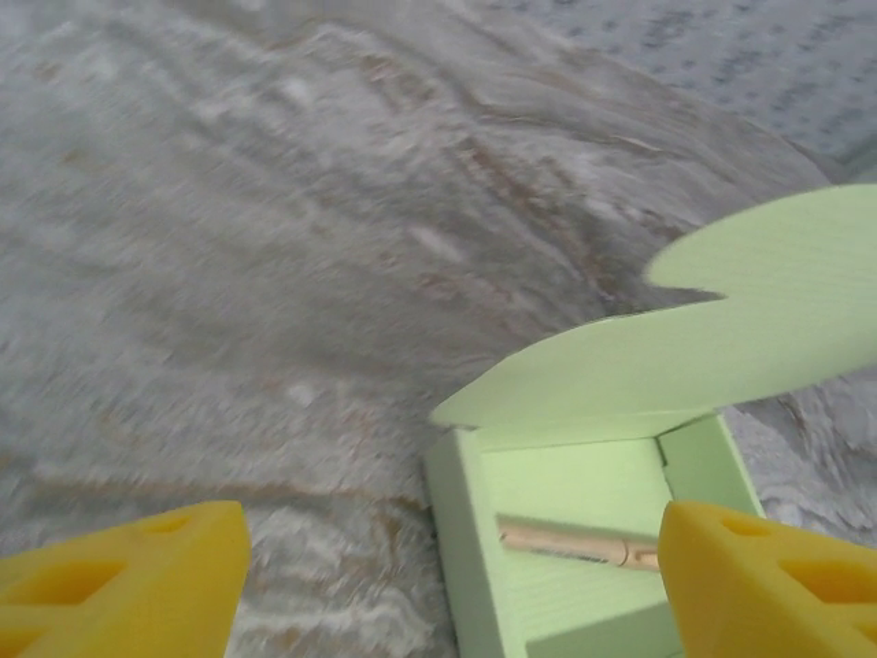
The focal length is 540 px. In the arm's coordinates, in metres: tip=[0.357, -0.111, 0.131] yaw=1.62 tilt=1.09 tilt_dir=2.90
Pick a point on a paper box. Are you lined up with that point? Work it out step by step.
Paper box: pixel (617, 383)
Where the gripper would land, going straight down: (289, 597)
Gap right in the picture ≈ 0.076 m
Gap up in the picture ≈ 0.060 m
Picture right, in the arm's axes = (cos(yaw), sin(yaw)) = (cos(1.62), sin(1.62)) = (-0.049, 0.999)
Picture up, in the arm's axes = (-sin(yaw), cos(yaw)) = (-0.999, -0.049)
Move = gap right × picture right + gap up × picture up = 0.076 × (-0.049, 0.999) + 0.060 × (-0.999, -0.049) = (-0.064, 0.073) m
Goal = tip + move = (0.357, -0.111) + (-0.064, 0.073) = (0.293, -0.038) m
Distance to move = √((-0.064)² + 0.073²) = 0.097 m
Lined up (within 0.02 m)? 0.097 ≥ 0.02, so no
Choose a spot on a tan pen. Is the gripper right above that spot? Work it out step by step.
Tan pen: pixel (632, 554)
Where the gripper would land, going straight down: (289, 597)
Gap right in the picture ≈ 0.151 m
Gap up in the picture ≈ 0.026 m
Picture right, in the arm's axes = (cos(yaw), sin(yaw)) = (cos(1.62), sin(1.62)) = (-0.049, 0.999)
Picture up, in the arm's axes = (-sin(yaw), cos(yaw)) = (-0.999, -0.049)
Move = gap right × picture right + gap up × picture up = 0.151 × (-0.049, 0.999) + 0.026 × (-0.999, -0.049) = (-0.033, 0.150) m
Goal = tip + move = (0.357, -0.111) + (-0.033, 0.150) = (0.324, 0.039) m
Distance to move = √((-0.033)² + 0.150²) = 0.154 m
Lined up (within 0.02 m)? 0.154 ≥ 0.02, so no
